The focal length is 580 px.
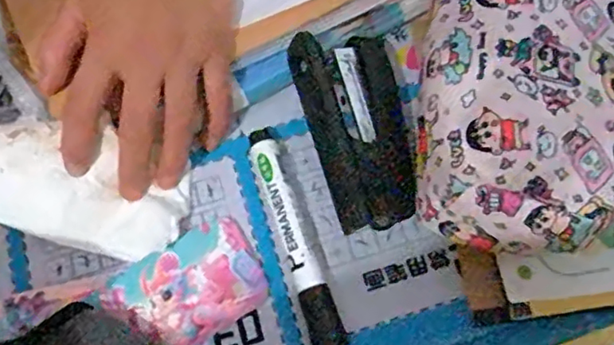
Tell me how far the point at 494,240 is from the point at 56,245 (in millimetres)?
244

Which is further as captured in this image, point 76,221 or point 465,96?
point 76,221

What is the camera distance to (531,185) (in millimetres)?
261

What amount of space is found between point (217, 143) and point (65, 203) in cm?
9.3

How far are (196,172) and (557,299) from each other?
0.21m

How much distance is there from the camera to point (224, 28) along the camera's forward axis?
341 millimetres

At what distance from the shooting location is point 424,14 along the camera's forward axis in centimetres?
35.8

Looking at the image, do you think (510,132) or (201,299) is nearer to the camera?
(510,132)

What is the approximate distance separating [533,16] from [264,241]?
0.19 m

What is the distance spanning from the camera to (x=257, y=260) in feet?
1.09

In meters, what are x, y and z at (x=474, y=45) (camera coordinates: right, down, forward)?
(0.082, -0.063, 0.285)

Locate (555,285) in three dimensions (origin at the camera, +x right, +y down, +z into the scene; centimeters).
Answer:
(13.1, 6.0, 31.2)

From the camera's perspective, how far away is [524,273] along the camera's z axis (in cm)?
31.1

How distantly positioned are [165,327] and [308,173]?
0.12 meters

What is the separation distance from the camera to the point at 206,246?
1.109 feet

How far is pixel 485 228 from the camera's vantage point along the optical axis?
28.0cm

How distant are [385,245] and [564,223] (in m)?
0.10

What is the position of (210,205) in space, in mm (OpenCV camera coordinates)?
(-57, 19, 346)

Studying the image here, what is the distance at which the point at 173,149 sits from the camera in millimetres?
342

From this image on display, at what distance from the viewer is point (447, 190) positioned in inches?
10.81
